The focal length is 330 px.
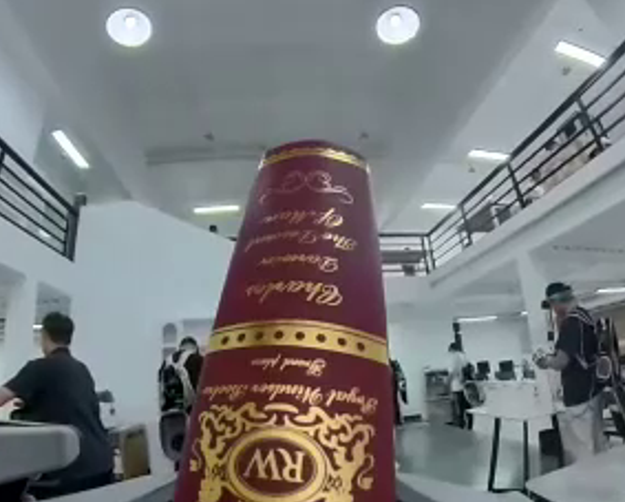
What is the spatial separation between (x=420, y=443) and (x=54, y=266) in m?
5.561

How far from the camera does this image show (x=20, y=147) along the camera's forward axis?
3.246m

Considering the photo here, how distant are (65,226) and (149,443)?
3269 mm

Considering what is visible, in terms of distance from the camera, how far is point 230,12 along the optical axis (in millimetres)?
4208

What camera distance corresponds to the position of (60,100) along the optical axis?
13.720 ft

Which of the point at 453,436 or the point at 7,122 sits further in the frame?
the point at 453,436

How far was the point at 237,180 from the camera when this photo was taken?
8010 mm

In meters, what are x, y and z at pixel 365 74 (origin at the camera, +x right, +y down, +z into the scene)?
(0.918, -3.030, 5.527)

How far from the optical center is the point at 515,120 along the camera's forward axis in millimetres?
6050

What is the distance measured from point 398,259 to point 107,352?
17.677ft

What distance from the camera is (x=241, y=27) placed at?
4.467 m

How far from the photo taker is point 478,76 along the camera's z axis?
474.0 centimetres

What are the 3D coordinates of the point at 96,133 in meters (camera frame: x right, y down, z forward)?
(-3.637, -2.137, 5.048)

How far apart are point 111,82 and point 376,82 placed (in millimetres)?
4418

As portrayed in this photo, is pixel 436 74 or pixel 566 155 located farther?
pixel 436 74

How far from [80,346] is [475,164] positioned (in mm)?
8378

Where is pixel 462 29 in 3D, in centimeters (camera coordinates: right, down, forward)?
(221.8, -331.6, 445.5)

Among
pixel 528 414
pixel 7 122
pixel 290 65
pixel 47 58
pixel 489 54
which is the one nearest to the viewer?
pixel 528 414

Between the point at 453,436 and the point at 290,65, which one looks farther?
the point at 290,65

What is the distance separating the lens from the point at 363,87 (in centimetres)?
581.6

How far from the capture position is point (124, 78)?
15.642ft

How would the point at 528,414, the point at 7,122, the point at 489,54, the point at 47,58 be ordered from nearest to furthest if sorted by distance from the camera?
1. the point at 528,414
2. the point at 7,122
3. the point at 47,58
4. the point at 489,54

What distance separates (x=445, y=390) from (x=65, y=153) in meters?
9.123
